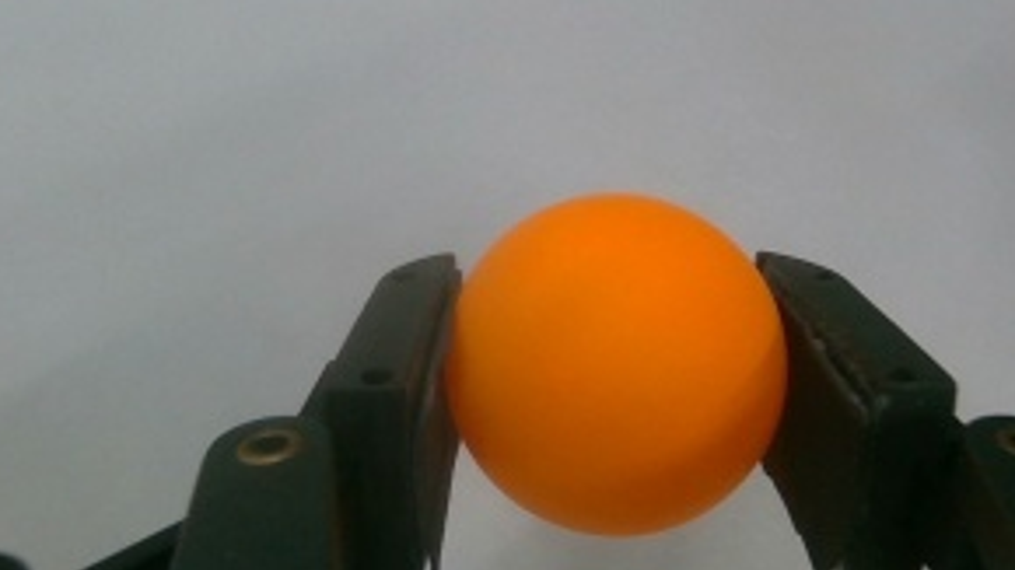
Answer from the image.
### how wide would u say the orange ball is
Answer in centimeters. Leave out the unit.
3.4

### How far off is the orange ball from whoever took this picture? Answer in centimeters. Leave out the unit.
7.0

